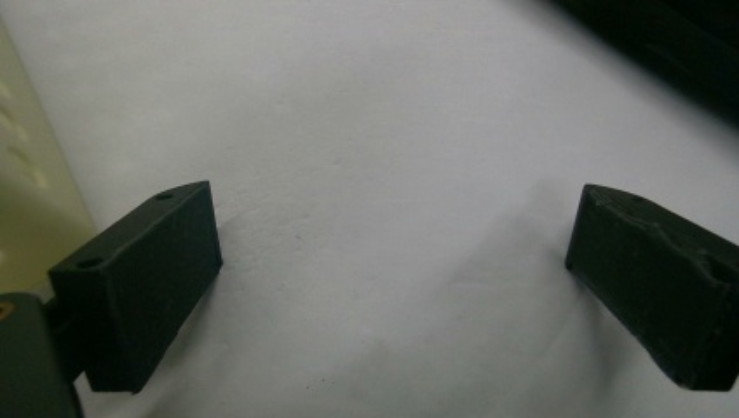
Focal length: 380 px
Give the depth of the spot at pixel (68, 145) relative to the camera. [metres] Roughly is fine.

0.11

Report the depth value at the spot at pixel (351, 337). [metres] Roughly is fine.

0.09

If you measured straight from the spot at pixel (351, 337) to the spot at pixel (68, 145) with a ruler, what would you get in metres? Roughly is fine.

0.10

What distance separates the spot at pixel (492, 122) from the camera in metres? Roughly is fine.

0.12

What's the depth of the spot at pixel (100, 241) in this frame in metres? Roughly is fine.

0.06

